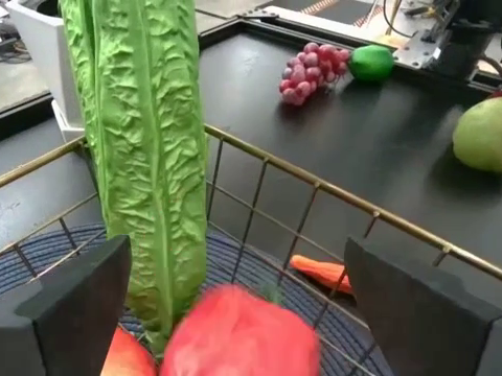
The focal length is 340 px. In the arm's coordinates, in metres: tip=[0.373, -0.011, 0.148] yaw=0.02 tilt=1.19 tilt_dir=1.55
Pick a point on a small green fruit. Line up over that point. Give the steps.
Small green fruit: at (497, 131)
Going straight down, the gripper lands at: (228, 295)
Gap right in the picture: about 0.269 m
Gap up in the picture: about 0.206 m
Picture right, in the arm's axes = (cos(yaw), sin(yaw)) = (cos(0.02), sin(0.02)) = (1.000, 0.020)
Picture up, in the arm's axes = (-sin(yaw), cos(yaw)) = (-0.020, 1.000)
Move = gap right * picture right + gap up * picture up = 0.269 * (1.000, 0.020) + 0.206 * (-0.020, 1.000) = (0.265, 0.211) m
Target = tip + move = (0.373, -0.011) + (0.265, 0.211) = (0.638, 0.200) m
Distance to move = sqrt(0.265^2 + 0.211^2) = 0.339 m
Lined up already (within 0.02 m)? 0.339 >= 0.02, so no
